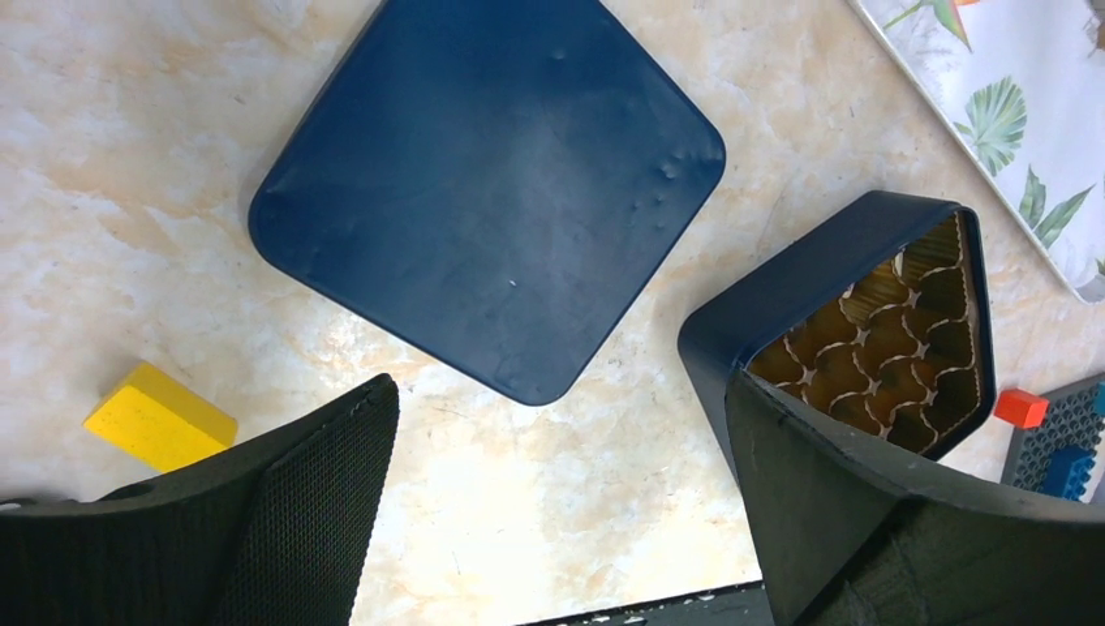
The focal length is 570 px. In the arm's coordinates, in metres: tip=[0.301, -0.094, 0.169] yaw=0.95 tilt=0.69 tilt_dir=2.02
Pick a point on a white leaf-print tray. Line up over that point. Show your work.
White leaf-print tray: pixel (1000, 58)
Spot straight below the gripper: (452, 278)
Offset right in the picture ≈ 0.364 m
Offset up in the picture ≈ 0.123 m
Picture right, in the arm's axes = (cos(yaw), sin(yaw)) = (cos(0.95), sin(0.95)) = (0.582, 0.813)
Picture up, in the arm's axes = (-sin(yaw), cos(yaw)) = (-0.813, 0.582)
Move = offset right · picture right + offset up · picture up = 0.364 · (0.582, 0.813) + 0.123 · (-0.813, 0.582) = (0.112, 0.368) m
Goal = tip + move = (0.301, -0.094) + (0.112, 0.368) = (0.413, 0.274) m
Distance to move = √(0.112² + 0.368²) = 0.385 m
Lined up already (within 0.02 m)? 0.385 ≥ 0.02, so no
